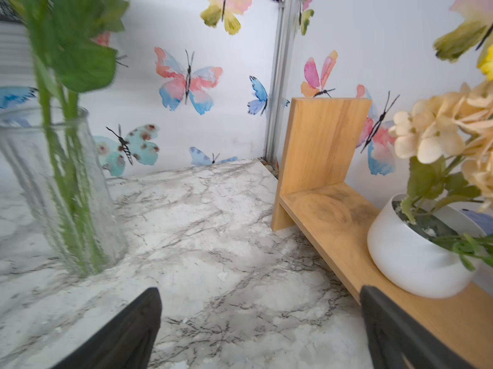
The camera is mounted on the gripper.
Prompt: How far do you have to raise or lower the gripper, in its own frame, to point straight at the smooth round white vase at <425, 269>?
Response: 7.5 cm down

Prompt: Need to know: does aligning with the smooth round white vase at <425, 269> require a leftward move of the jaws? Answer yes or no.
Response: no

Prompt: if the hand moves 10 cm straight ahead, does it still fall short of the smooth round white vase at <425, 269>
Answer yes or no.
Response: no

